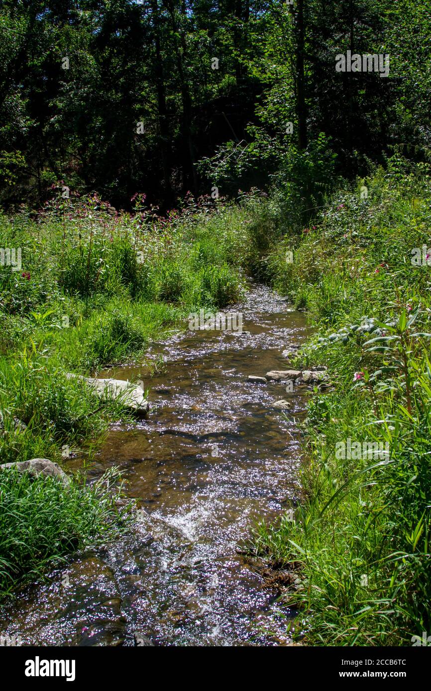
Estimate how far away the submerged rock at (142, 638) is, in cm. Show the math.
Endpoints: (134, 643), (153, 643)
True size ≈ 10.5 cm
Apparent size = 153 - 134 = 19 px
Focal length ≈ 470 px
Depth = focal length * true size / apparent size = 470 * 10.5 / 19 = 259.7 cm
